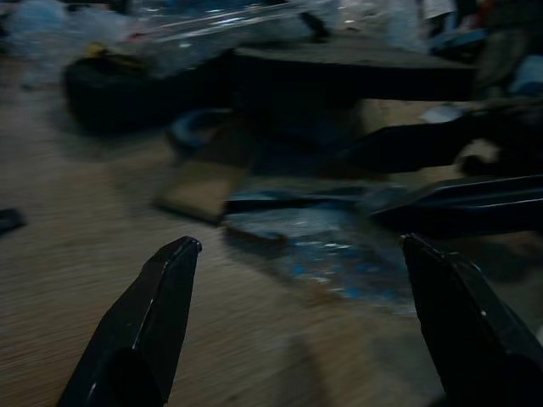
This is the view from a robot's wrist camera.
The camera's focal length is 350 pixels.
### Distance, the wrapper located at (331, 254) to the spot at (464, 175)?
4.3 inches

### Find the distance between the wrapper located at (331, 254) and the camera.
6.5 inches

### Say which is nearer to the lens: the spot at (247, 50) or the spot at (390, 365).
The spot at (390, 365)

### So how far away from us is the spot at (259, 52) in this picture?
8.2 inches

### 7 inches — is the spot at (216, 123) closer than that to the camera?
Nope

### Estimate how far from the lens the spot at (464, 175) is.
8.4 inches

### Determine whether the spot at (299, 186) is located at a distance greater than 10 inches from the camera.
Nope

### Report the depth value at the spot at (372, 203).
7.4 inches

